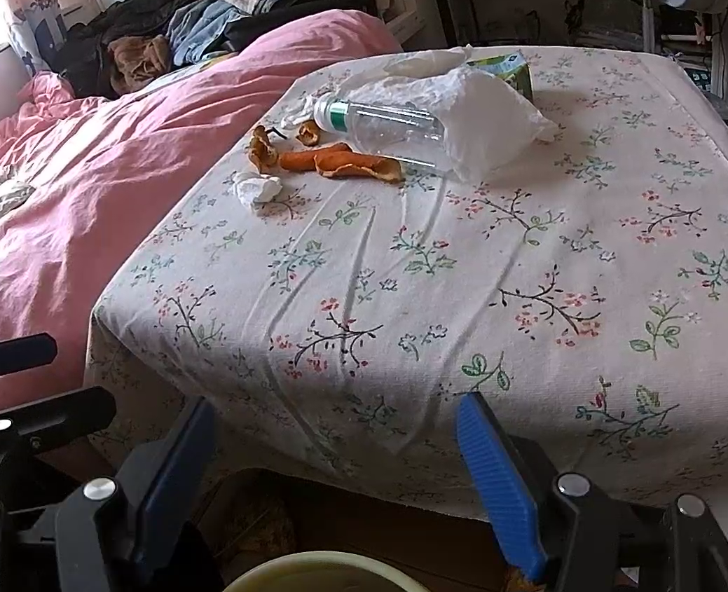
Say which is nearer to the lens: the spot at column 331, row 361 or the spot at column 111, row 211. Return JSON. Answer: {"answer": "spot at column 331, row 361"}
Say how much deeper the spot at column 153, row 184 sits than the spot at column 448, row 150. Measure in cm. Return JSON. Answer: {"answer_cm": 14.4}
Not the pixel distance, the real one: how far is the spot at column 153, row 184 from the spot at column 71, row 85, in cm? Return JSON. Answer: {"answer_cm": 102.9}
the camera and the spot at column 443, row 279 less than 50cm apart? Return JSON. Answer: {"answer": true}
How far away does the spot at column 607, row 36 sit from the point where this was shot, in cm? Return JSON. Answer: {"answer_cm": 106.7}
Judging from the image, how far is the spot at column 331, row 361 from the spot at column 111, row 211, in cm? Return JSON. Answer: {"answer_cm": 32.0}
